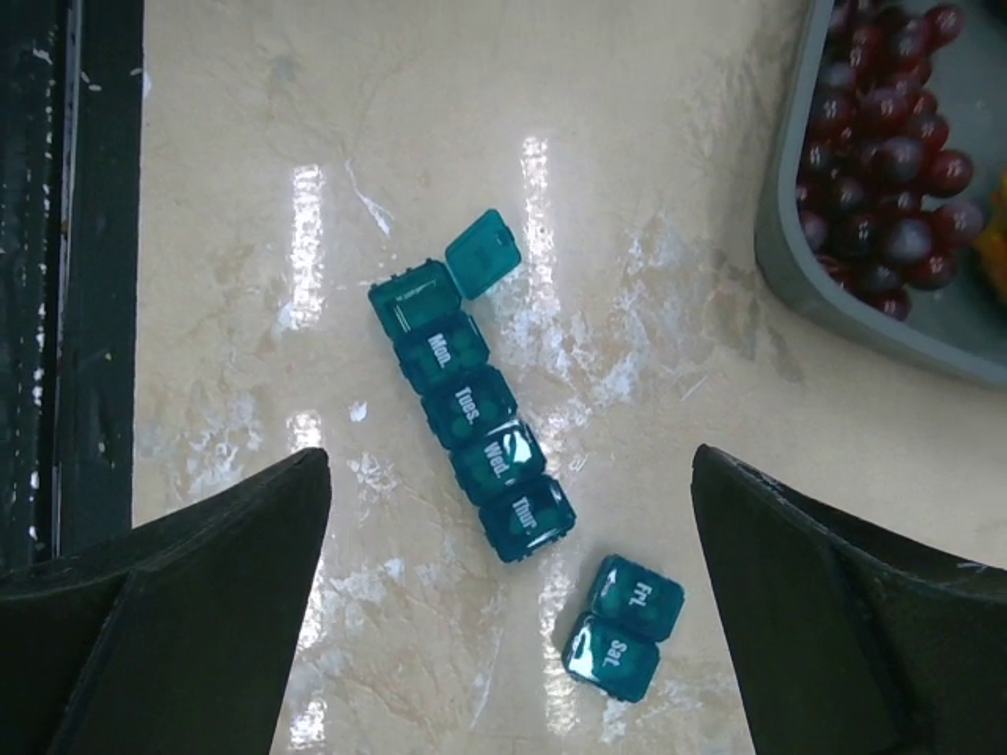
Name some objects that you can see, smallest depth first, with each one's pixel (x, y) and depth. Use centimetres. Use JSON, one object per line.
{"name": "red grape bunch", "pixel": [881, 211], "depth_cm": 27.9}
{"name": "gray plastic bin", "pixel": [960, 329], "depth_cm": 32.9}

